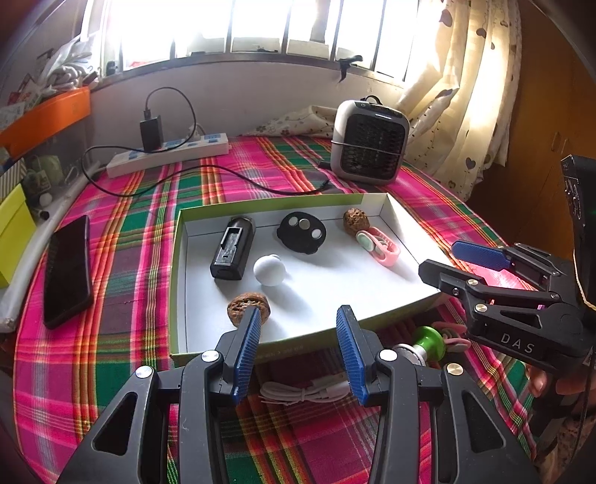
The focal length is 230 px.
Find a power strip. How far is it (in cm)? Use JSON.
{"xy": [168, 155], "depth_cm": 34.8}
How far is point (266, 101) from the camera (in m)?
0.482
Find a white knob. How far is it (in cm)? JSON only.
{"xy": [269, 270], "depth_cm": 18.0}
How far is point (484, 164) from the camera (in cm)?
68.0
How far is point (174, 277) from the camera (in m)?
0.150
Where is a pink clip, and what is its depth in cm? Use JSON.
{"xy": [378, 246], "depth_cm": 22.0}
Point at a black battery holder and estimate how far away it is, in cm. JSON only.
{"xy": [233, 248], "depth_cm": 18.8}
